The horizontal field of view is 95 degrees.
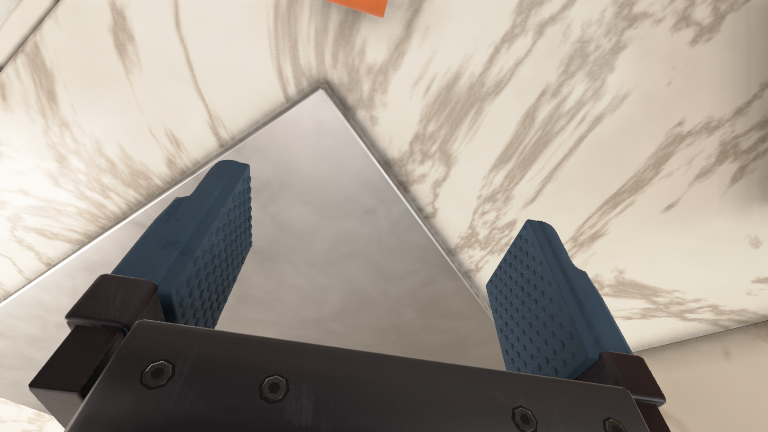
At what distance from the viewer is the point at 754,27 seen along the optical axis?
24.5cm

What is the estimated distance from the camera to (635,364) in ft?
0.274

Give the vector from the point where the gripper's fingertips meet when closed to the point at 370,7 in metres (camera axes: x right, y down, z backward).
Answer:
(-0.008, -0.129, -0.078)

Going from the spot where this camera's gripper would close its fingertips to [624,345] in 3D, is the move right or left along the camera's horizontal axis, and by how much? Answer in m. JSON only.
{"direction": "right", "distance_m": 0.060}

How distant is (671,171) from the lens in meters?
0.320

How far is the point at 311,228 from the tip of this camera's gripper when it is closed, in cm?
24.0

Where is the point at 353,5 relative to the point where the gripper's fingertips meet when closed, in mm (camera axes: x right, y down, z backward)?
(-18, -131, -80)

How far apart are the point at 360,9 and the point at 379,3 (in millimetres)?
15

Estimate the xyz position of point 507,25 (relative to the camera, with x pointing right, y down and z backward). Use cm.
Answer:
(8.6, -13.3, -24.9)

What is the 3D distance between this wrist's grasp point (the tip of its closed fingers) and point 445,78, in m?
0.187

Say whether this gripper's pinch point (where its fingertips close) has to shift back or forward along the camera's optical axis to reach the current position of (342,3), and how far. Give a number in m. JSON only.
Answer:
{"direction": "forward", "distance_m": 0.081}

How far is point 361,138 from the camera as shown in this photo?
0.973 feet

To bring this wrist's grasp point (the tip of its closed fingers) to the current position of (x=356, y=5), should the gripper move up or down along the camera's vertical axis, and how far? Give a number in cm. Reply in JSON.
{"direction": "up", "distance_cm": 13.0}

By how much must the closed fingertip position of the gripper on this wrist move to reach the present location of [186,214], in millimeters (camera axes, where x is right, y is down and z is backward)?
(-50, -6, 41)

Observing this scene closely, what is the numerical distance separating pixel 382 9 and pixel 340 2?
0.084 ft

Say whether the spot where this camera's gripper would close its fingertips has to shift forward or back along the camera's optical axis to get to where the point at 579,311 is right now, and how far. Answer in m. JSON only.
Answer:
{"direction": "back", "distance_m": 0.036}

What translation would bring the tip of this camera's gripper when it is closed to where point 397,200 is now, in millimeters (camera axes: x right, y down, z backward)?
(13, -21, -203)

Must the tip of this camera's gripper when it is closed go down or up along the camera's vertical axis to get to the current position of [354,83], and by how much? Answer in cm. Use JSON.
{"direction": "up", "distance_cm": 10.9}

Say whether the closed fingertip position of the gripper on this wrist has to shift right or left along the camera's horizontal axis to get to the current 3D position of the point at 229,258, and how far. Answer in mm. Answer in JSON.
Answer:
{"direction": "left", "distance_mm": 47}
